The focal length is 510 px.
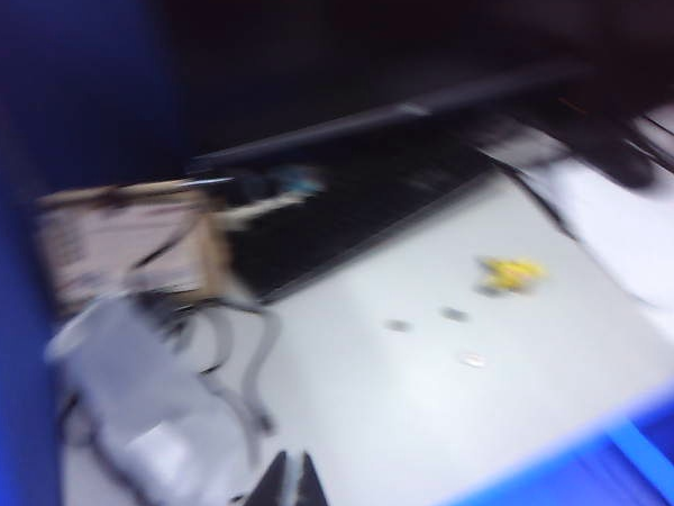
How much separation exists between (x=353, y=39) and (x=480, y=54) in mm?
200

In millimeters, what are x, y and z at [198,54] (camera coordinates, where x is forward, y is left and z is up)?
(572, 154, 220)

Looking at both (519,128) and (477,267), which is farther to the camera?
(519,128)

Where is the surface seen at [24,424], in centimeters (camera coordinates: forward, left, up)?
(43.5, 26.5, -14.5)

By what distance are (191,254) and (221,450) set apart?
0.240 metres

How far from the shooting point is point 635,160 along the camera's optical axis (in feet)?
2.505

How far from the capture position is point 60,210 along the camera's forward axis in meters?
0.608

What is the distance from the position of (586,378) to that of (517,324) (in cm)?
9.3

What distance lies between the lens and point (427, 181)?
760mm

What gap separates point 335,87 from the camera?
66.0cm

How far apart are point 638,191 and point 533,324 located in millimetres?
332

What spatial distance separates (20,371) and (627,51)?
0.911 m

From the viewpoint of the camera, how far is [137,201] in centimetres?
61.3

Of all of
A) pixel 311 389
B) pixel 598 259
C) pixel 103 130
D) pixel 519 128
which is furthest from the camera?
pixel 519 128

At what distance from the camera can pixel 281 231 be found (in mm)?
696

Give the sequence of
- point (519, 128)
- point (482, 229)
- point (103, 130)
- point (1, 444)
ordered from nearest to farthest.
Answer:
point (1, 444)
point (103, 130)
point (482, 229)
point (519, 128)

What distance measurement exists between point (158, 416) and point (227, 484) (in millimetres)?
94

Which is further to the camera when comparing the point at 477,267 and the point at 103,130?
the point at 477,267

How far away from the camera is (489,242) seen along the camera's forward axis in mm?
704

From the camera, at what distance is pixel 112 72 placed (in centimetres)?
57.8

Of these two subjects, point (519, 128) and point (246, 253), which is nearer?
point (246, 253)

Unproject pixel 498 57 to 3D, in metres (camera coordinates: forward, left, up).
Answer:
(0.729, -0.230, 0.278)

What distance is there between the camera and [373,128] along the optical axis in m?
0.718
